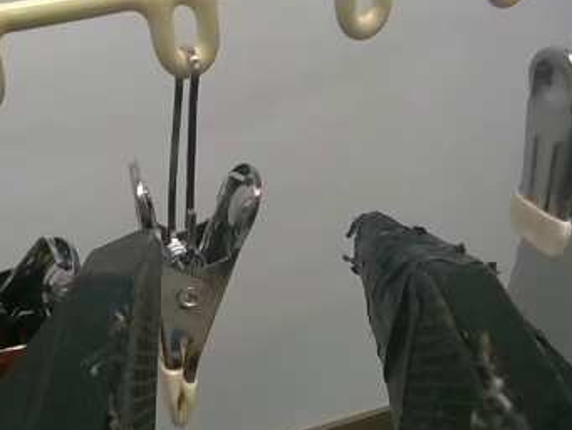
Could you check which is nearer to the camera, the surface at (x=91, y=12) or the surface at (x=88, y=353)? The surface at (x=88, y=353).
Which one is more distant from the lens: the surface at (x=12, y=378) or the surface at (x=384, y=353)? The surface at (x=384, y=353).
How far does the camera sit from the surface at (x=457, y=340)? 7.2 cm.
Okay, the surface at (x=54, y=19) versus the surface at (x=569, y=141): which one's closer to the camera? The surface at (x=54, y=19).
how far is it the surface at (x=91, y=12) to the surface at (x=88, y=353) 10.5 cm.
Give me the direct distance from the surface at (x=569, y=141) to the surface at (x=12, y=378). 18.4 cm.
